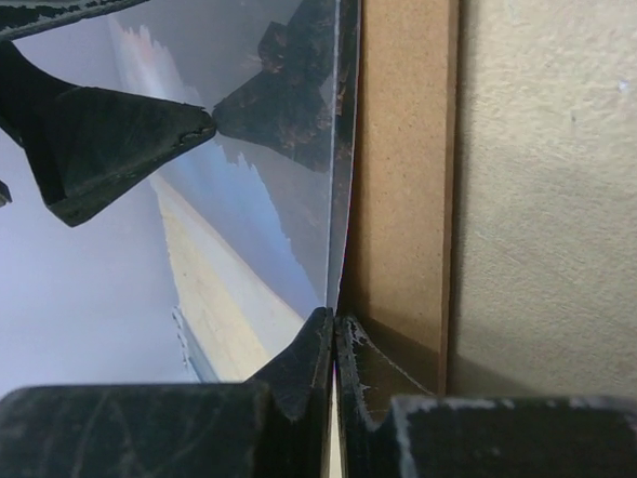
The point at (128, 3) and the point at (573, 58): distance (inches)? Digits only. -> 4.9
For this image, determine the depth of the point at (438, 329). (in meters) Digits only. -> 0.112
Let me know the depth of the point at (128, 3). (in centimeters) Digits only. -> 13.9
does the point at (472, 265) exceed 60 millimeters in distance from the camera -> Yes
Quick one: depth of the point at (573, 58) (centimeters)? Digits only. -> 7.0
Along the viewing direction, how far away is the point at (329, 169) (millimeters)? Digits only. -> 134
